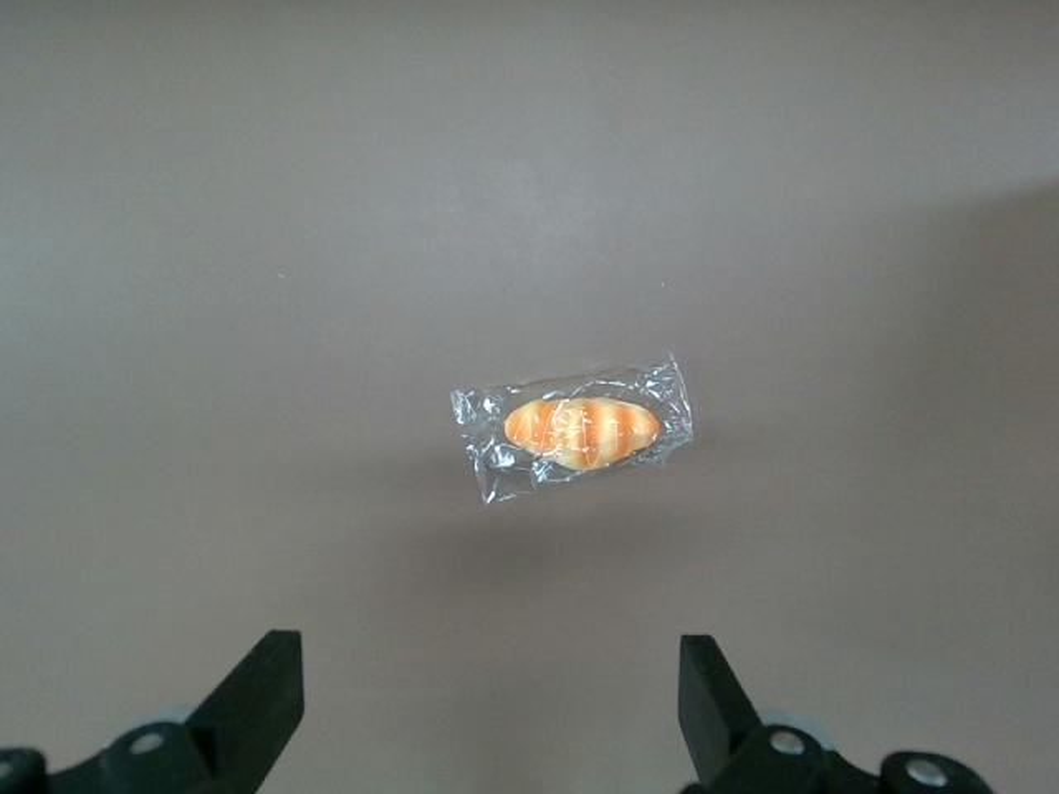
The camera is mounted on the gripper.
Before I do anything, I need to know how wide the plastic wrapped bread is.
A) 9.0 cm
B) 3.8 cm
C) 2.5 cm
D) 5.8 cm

A

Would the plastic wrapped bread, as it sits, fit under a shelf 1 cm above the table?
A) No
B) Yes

A

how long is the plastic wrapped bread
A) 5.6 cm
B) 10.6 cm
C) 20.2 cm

C

